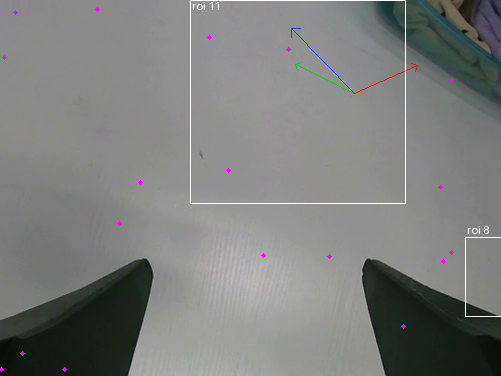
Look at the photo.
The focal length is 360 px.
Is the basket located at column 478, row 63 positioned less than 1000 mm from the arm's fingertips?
yes
